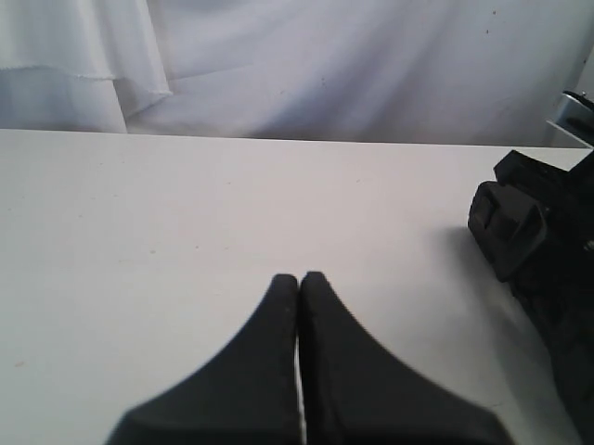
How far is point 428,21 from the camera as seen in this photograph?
770 mm

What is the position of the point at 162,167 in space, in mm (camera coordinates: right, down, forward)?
(-176, -46, 609)

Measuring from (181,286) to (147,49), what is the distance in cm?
50.8

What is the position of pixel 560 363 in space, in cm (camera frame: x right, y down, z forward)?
(17.0, 10.4, 29.7)

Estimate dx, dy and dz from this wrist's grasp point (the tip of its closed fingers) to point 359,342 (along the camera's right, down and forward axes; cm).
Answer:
(1.0, -0.7, -3.8)

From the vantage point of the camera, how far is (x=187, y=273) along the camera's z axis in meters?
0.423

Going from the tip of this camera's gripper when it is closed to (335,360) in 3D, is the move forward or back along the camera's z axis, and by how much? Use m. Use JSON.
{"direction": "back", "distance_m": 0.045}

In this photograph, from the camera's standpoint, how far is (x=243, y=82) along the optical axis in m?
0.805

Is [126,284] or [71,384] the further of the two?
[126,284]

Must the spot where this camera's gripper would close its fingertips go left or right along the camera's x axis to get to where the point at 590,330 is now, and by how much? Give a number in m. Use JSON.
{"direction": "right", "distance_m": 0.178}

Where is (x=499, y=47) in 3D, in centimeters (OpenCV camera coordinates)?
(35.4, -26.7, 79.9)

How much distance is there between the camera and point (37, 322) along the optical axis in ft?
1.222

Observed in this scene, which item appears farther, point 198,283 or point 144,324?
point 198,283

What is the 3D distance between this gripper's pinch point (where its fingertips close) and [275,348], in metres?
0.042

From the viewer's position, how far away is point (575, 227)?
318 millimetres

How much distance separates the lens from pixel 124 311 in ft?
1.258

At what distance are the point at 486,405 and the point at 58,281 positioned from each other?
1.192 feet

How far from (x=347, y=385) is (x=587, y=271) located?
1.034 ft

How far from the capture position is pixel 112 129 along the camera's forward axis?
83.0 cm

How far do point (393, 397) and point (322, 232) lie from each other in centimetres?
42.2

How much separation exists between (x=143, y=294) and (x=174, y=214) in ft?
0.425

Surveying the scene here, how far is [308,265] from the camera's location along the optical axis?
435 mm

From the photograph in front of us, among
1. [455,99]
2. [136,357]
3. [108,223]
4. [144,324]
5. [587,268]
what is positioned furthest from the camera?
[455,99]

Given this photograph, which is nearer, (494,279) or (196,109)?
(494,279)

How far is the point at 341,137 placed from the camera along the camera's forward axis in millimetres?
860

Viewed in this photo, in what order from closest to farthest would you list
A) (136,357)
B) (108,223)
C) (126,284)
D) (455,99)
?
(136,357)
(126,284)
(108,223)
(455,99)

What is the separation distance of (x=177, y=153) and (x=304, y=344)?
58.5 centimetres
